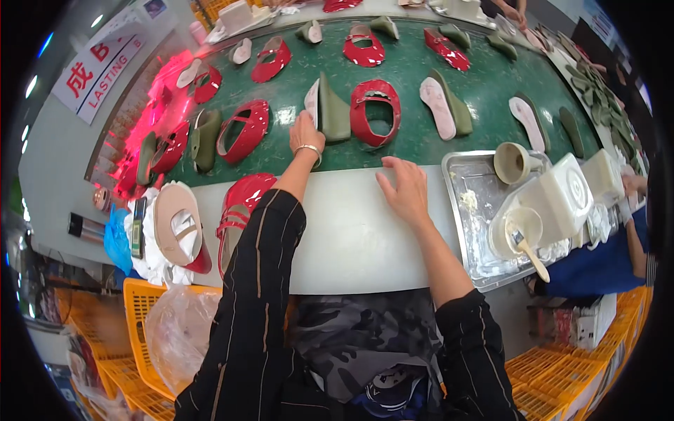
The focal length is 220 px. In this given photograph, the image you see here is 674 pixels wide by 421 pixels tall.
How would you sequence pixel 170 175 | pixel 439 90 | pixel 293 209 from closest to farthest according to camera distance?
pixel 293 209
pixel 439 90
pixel 170 175

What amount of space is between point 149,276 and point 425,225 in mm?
691

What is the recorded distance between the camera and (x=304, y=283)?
0.370 m

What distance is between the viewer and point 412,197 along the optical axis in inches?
13.96

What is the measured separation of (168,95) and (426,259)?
129.2 centimetres

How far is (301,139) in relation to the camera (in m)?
0.428

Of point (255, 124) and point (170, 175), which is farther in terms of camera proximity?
point (170, 175)

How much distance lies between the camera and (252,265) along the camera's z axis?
238mm

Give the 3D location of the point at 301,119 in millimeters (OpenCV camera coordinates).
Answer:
(-71, -188, 435)

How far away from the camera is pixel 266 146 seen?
22.06 inches

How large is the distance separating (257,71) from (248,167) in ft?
1.417

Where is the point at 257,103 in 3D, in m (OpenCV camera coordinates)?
(-0.241, -0.325, 0.591)

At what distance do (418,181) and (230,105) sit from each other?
2.156 ft

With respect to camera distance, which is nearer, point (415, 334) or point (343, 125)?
point (415, 334)

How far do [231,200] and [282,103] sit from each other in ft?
1.152

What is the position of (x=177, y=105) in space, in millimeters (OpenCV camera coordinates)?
(-745, -483, 740)

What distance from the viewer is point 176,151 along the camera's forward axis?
1.925 ft

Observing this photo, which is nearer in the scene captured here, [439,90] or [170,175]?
[439,90]

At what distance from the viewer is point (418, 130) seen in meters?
0.518

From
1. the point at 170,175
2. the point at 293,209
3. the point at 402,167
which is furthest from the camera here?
the point at 170,175

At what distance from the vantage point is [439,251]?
1.043 ft

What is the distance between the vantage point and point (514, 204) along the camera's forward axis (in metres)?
0.334

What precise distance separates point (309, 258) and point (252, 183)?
8.60 inches
